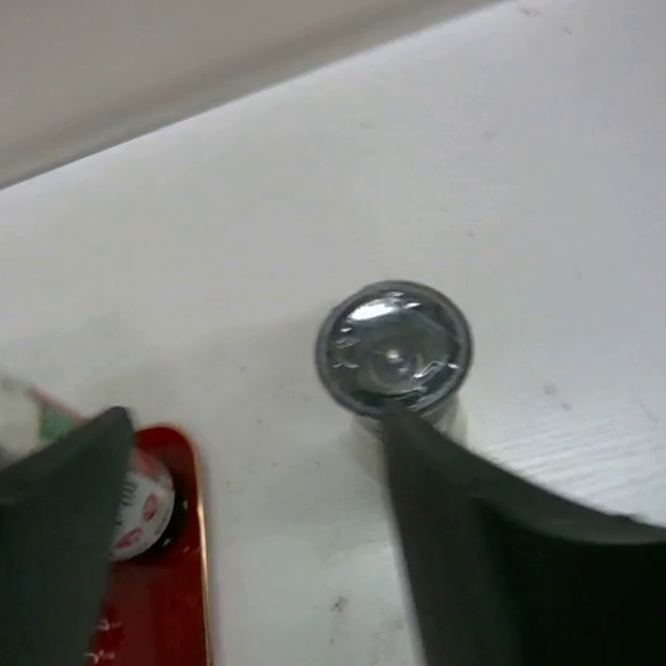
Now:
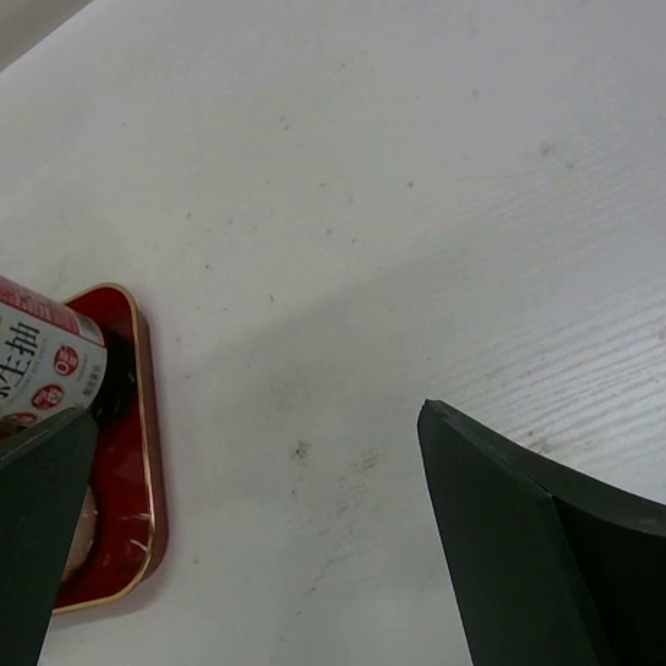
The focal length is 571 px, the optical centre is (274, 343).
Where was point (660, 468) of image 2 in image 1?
hidden
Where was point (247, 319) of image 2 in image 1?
[295, 478]
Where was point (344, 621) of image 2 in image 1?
out of view
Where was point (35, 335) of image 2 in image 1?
[134, 490]
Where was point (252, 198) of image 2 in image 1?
[302, 367]
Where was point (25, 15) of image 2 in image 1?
[80, 125]
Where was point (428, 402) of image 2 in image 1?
on the gripper
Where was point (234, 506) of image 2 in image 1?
[277, 646]
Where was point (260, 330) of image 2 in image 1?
[307, 490]
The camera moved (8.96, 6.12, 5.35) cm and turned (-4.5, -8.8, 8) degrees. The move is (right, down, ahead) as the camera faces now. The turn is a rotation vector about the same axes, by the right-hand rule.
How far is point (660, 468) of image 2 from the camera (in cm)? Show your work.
Same point in image 1: hidden, so can't triangulate
Estimated depth ~ 19.3 cm
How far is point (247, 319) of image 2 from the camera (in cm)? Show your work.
Same point in image 1: (295, 478)
Lens distortion: small
With the camera's turn undone = (295, 478) rotated by (4.5, 8.8, -8) degrees = (399, 423)
Parallax in x = 399 - 247 = 152 px
Pixels from centre = 399 - 274 = 125 px
Depth = (focal length * move right - pixels from centre * move ahead) / parallax = (571 * 8.96 - 125 * 5.35) / 152 = (5116.16 - 668.75) / 152 = 4447.41 / 152 = 29.3 cm
